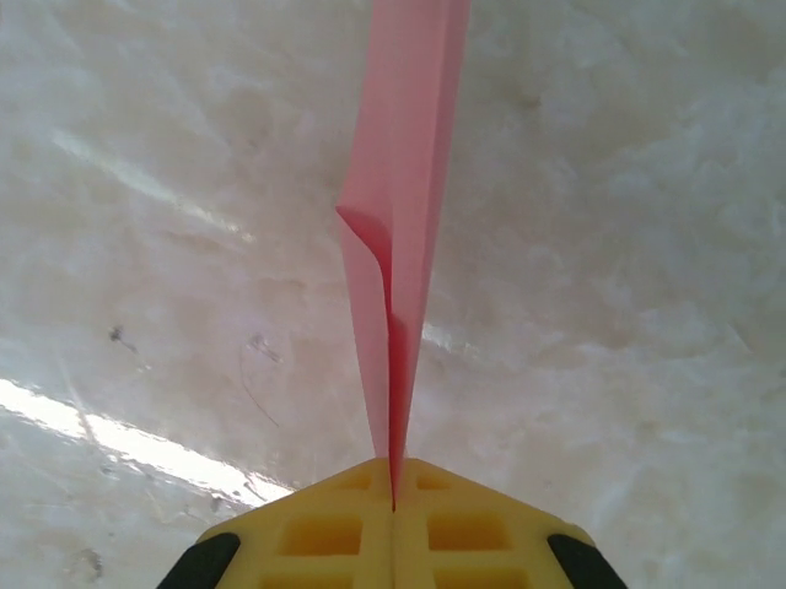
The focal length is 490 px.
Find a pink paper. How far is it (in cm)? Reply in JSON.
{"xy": [394, 187], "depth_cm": 20.3}
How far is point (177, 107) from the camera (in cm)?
18.1
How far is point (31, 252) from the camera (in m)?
0.177
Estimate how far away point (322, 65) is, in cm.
18.9
